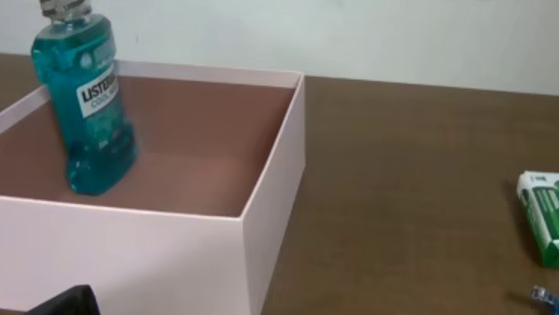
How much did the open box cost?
Can't tell from the photo.
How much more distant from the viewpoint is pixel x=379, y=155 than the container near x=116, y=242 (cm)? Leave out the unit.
19.8
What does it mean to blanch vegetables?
Boil briefly, then cool in ice water.
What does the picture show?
A bottle of Listerine mouthwash is in a pale open box on a brown surface, with a green-and-white item and a small blue object at the right edge.
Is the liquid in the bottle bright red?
No, it's blue-green.
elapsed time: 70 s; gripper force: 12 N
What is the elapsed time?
70 s
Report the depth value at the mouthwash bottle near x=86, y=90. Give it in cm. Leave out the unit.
37.0
